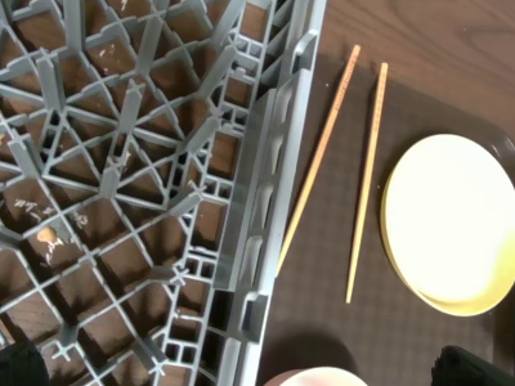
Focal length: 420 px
**What is the lateral distance, with direction, from the gripper tips to the thin wooden chopstick at x=383, y=71? Give it in centimetres. Roughly is fine. Just the number. Use signs: + is right.**
+14

**Would the thin wooden chopstick at x=383, y=71 remain out ahead of the end effector after it moves 70 centimeters forward? True or false?**
false

**For the gripper to line up with the thin wooden chopstick at x=383, y=71, what vertical move in the end effector's frame is needed? Give it in centimetres. Roughly is fine. Just the number. Count down as positive.**
-2

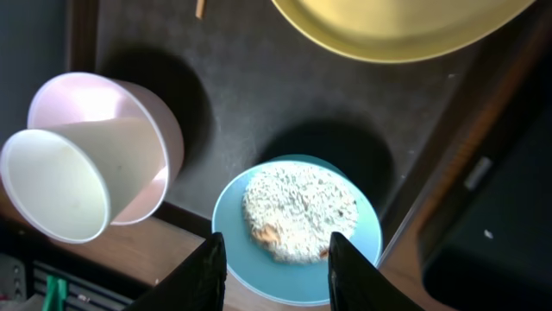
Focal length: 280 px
**What is the lateral distance, with direction, from the gripper tips to the yellow plate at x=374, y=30? Give it in centimetres. Roughly is fine. Just the number. Positive means right.**
+7

**Would the yellow plate remain out ahead of the end effector after it moves 5 centimeters forward? True or false?**
true

**For the gripper to line up with the yellow plate, what vertical move in the end effector's frame is needed? Give it in centimetres. Roughly is fine. Just the number. Count down as positive.**
-7

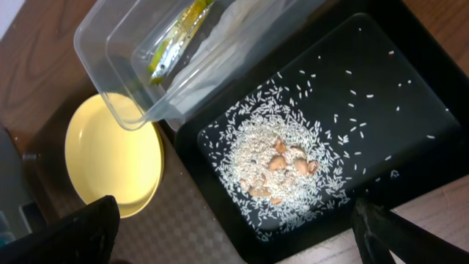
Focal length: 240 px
**What is the lateral distance, with direction, from the gripper tips to the yellow plate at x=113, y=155? Give it in centimetres. Roughly is fine. Just the number. Count right as positive.**
-19

**Would the yellow plate remain out ahead of the end effector after it moves 12 centimeters forward? True or false?**
true

